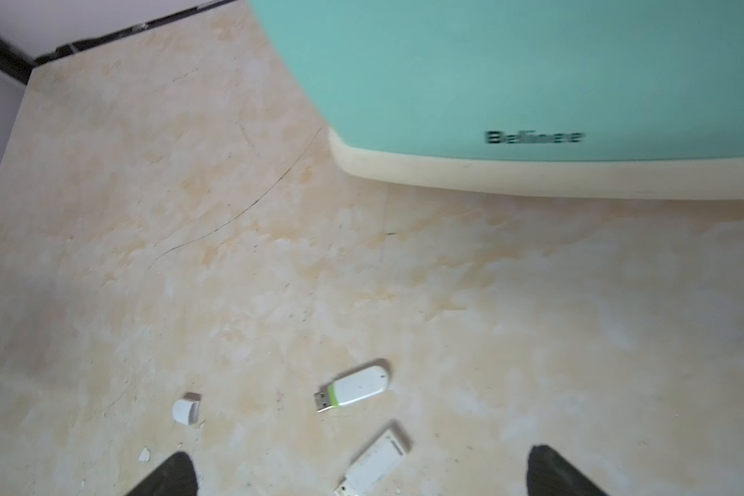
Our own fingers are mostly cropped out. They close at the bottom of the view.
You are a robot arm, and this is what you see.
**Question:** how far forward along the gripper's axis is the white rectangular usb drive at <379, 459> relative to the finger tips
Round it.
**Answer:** Roughly 8 centimeters.

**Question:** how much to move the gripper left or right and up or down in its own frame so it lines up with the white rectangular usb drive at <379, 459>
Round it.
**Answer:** It's 1 centimeter to the right and 11 centimeters down.

